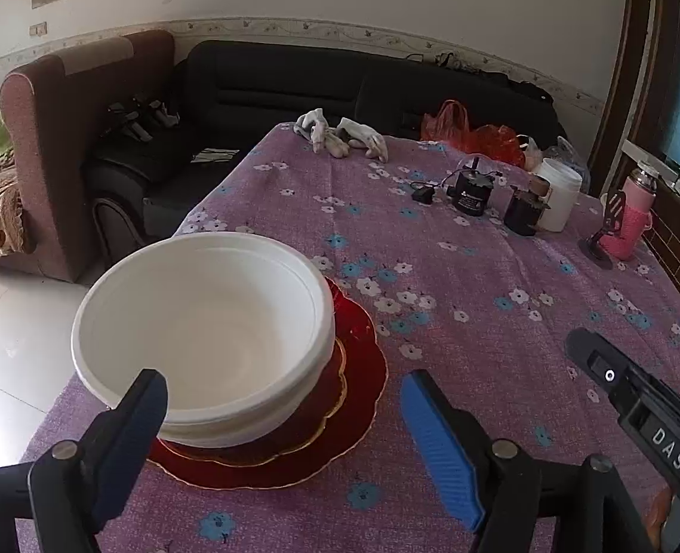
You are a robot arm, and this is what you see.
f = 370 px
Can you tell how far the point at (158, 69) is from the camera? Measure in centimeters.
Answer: 137.8 centimetres.
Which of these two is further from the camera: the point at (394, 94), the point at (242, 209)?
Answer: The point at (394, 94).
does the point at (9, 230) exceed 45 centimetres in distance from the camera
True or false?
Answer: True.
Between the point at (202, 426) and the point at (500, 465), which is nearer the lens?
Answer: The point at (500, 465).
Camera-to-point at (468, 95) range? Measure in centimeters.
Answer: 142.5 centimetres.
